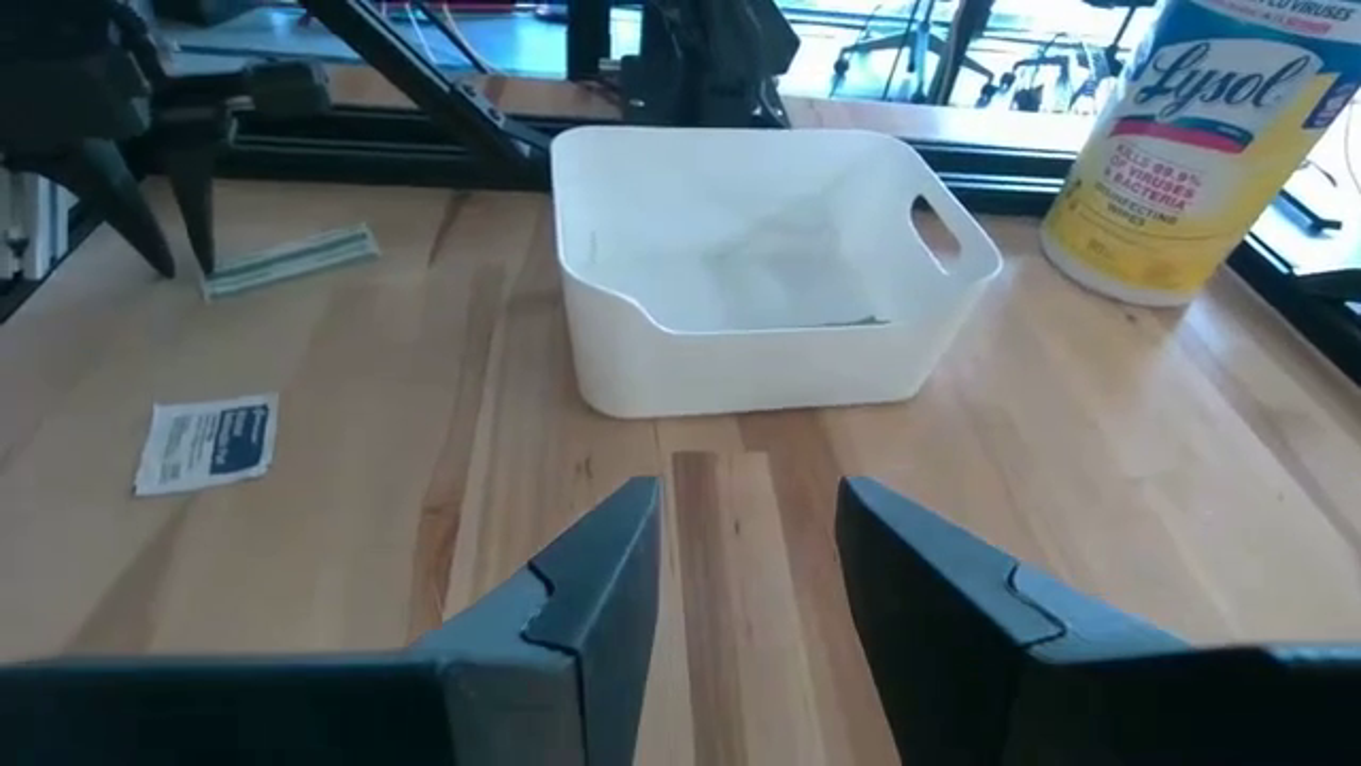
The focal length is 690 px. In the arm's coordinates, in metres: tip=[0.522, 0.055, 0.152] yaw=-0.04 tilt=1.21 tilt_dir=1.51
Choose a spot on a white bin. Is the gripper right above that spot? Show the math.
White bin: pixel (762, 294)
Where the gripper would land: below the image
Offset right in the image ≈ 0.035 m
Offset up in the image ≈ 0.264 m
Image right, in the arm's axes = (cos(yaw), sin(yaw)) = (cos(-0.04), sin(-0.04)) = (0.999, -0.040)
Image up, in the arm's axes = (-sin(yaw), cos(yaw)) = (0.040, 0.999)
Move = offset right * image right + offset up * image up = 0.035 * (0.999, -0.040) + 0.264 * (0.040, 0.999) = (0.046, 0.262) m
Goal = tip + move = (0.522, 0.055) + (0.046, 0.262) = (0.568, 0.317) m
Length of the move = sqrt(0.046^2 + 0.262^2) = 0.266 m
Lined up (within 0.02 m)? 0.266 >= 0.02, so no
